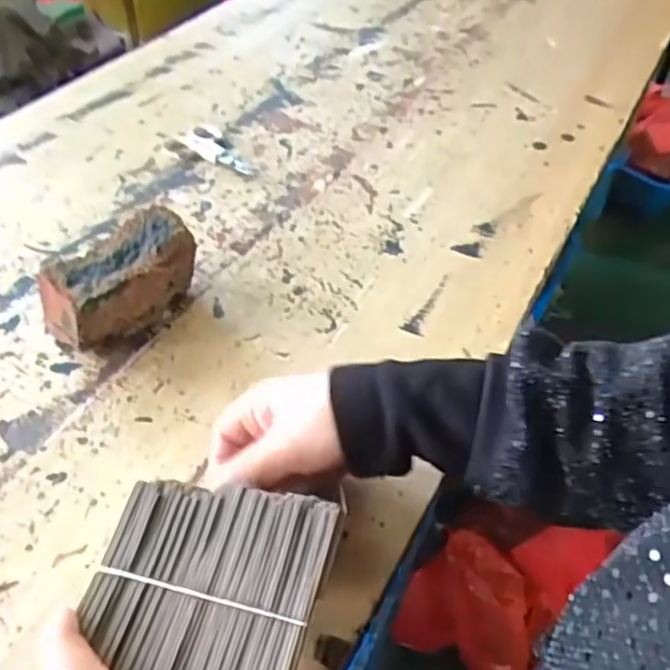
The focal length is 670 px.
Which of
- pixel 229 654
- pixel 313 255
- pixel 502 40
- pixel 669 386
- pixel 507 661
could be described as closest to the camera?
pixel 229 654

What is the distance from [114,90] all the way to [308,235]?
35.7 centimetres

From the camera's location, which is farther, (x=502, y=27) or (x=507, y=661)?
(x=507, y=661)

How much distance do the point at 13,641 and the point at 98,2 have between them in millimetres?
2100

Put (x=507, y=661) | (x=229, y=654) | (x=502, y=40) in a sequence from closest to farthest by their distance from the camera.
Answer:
(x=229, y=654), (x=502, y=40), (x=507, y=661)

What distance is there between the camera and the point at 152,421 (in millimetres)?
441

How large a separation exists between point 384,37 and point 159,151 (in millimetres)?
371

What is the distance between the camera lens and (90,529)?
387 mm

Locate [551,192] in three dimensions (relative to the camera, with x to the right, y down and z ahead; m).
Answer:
(0.202, -0.133, 0.624)

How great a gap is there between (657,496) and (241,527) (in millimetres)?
196

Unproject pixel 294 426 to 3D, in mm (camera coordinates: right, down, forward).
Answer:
(-22, 48, 355)

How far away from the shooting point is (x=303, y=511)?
0.299 m

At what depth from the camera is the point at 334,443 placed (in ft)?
1.128

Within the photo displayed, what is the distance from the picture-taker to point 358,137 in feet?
2.293

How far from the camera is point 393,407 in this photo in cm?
33.8

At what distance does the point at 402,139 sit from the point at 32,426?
45.3 cm

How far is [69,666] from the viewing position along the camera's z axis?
9.71 inches

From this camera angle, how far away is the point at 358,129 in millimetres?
708

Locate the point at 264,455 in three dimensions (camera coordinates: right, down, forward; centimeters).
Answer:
(-3.8, 6.5, 35.8)

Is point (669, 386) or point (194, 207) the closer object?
point (669, 386)

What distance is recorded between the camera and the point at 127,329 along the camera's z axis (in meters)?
0.496

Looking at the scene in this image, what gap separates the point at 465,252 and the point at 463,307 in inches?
2.80
